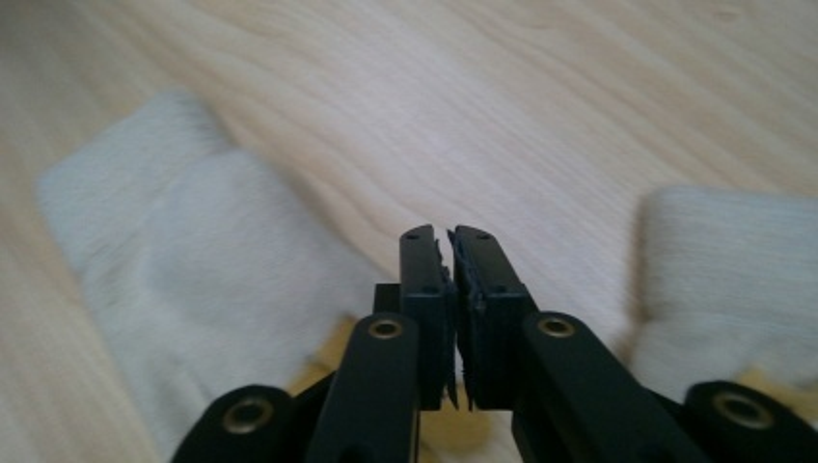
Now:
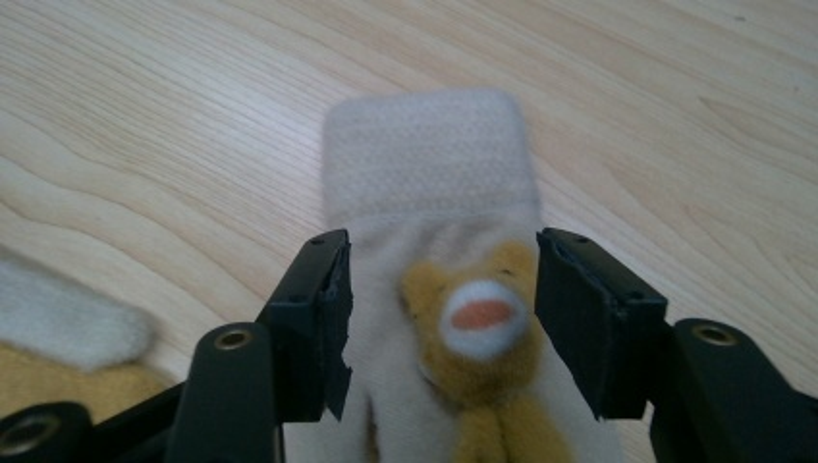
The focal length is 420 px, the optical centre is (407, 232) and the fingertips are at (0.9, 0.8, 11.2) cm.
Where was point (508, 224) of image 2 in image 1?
out of view
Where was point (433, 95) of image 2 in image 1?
[780, 202]
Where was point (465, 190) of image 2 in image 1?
[811, 310]
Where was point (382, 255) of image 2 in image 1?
[716, 354]
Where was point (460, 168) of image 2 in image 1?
[808, 288]
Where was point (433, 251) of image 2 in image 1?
[765, 362]
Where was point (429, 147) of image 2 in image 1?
[777, 258]
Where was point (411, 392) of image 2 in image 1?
out of view
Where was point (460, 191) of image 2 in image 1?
[805, 311]
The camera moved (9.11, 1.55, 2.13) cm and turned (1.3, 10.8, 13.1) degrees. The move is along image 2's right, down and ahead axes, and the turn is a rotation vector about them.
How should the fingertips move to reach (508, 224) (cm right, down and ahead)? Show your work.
Match in image 1: out of view, so can't triangulate
Estimated depth: about 14.1 cm
Right of the camera = (x - centre x) * depth / focal length = (508 - 407) * 14.1 / 420 = 3.4 cm
Down from the camera = (y - centre y) * depth / focal length = (224 - 232) * 14.1 / 420 = -0.3 cm
Offset = (right, down, depth) - fingertips = (3.4, -0.3, 14.1) - (0.9, 0.8, 11.2) = (2.5, -1.1, 2.9) cm
Between the fingers? no
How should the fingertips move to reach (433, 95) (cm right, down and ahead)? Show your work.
Match in image 1: (780, 202)
Lens distortion: small
Without the rotation = (780, 202) rotated by (-1.3, -10.8, -13.1) degrees = (645, 150)
Disparity in x = 645 - 433 = 212 px
Pixels from centre = 645 - 407 = 238 px
Depth = (focal length * move right - pixels from centre * move ahead) / disparity = (420 * 9.11 - 238 * 2.13) / 212 = (3826.2 - 506.94) / 212 = 3319.26 / 212 = 15.7 cm
Right of the camera = (x - centre x) * depth / focal length = (433 - 407) * 15.7 / 420 = 1.0 cm
Down from the camera = (y - centre y) * depth / focal length = (95 - 232) * 15.7 / 420 = -5.1 cm
Offset = (right, down, depth) - fingertips = (1.0, -5.1, 15.7) - (0.9, 0.8, 11.2) = (0.1, -5.9, 4.5) cm
Between the fingers? no
